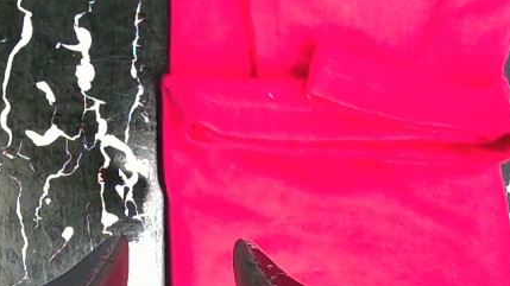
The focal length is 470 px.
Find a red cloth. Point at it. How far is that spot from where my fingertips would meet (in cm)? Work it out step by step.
Where the fingertips would meet: pixel (181, 252), depth ≈ 14.9 cm
Red cloth: pixel (342, 125), depth ≈ 22.1 cm
Forward = object depth - fingertip depth = 22.1 - 14.9 = 7.2 cm
Right of the fingertips ≈ 7.6 cm
Down from the fingertips ≈ -5.1 cm
Distance = √(forward² + right² + down²) = √(7.2² + 7.6² + (-5.1)²) = 11.6 cm
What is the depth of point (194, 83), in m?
0.213
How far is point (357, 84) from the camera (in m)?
0.219
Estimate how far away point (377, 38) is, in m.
0.234
